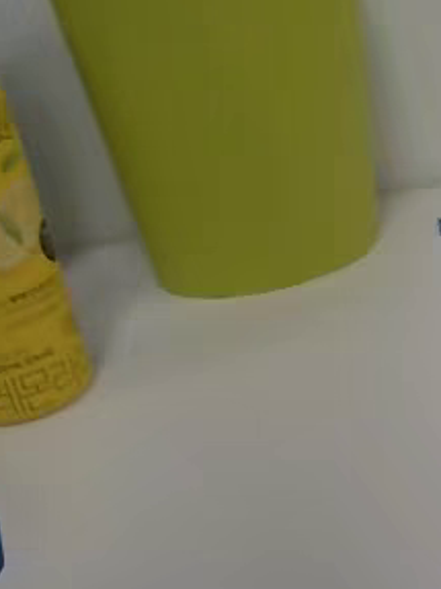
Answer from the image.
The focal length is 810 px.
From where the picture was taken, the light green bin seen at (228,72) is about 43.9cm away.
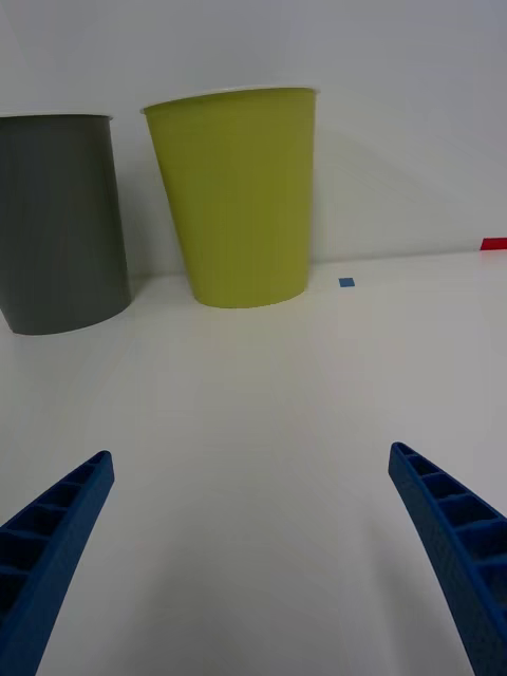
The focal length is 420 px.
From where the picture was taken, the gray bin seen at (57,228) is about 44.6cm away.
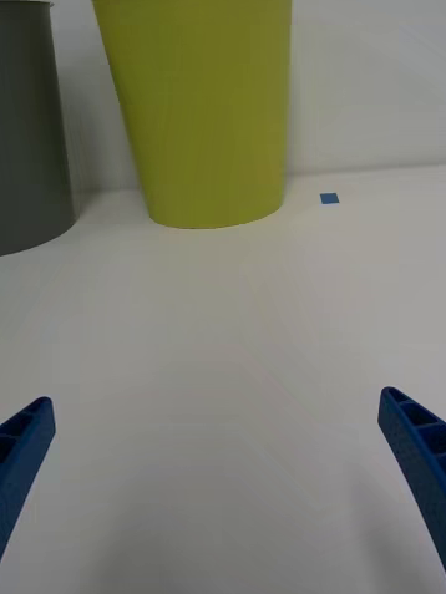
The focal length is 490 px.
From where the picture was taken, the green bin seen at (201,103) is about 43.4cm away.
